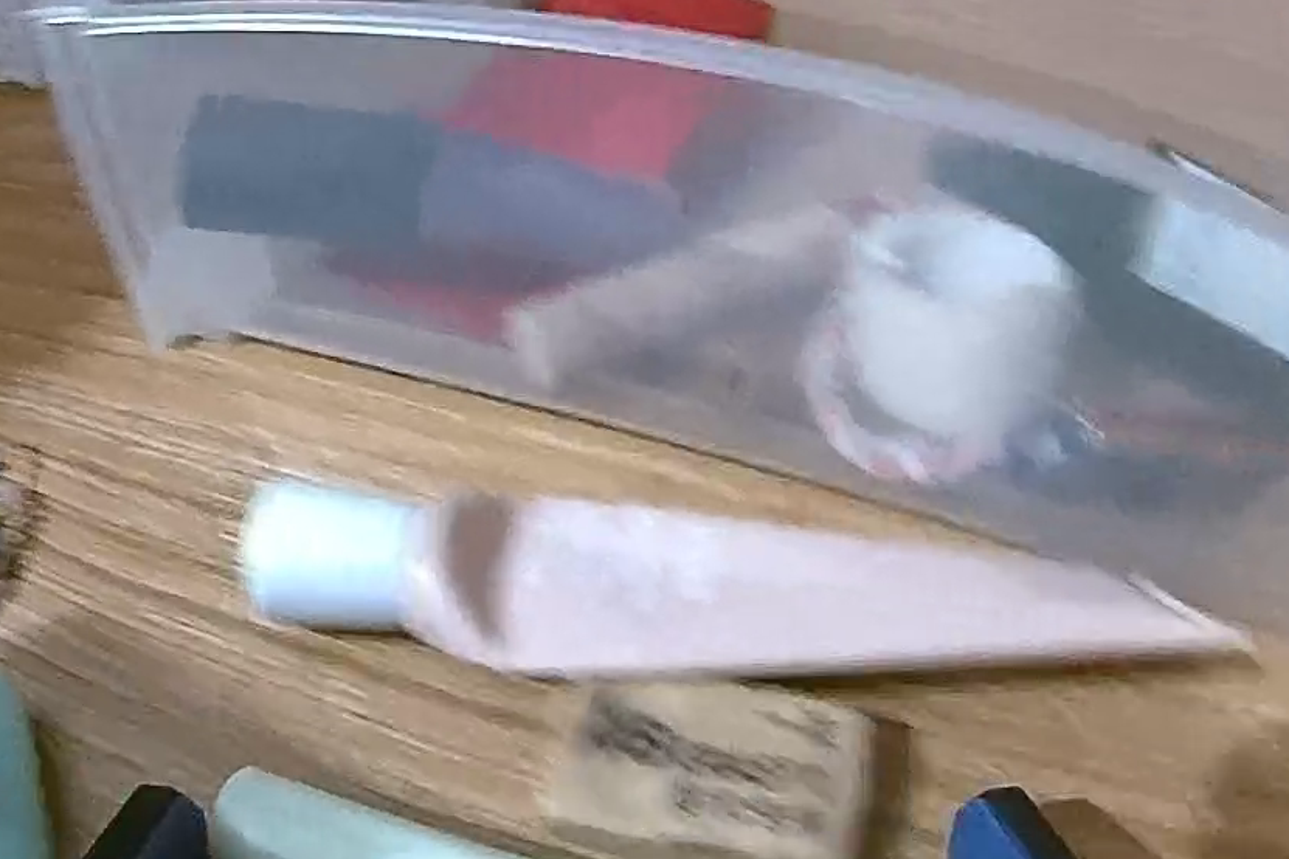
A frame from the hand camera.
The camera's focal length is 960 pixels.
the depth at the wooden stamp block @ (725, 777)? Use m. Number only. 0.118
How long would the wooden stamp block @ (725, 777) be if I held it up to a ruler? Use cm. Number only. 4.1
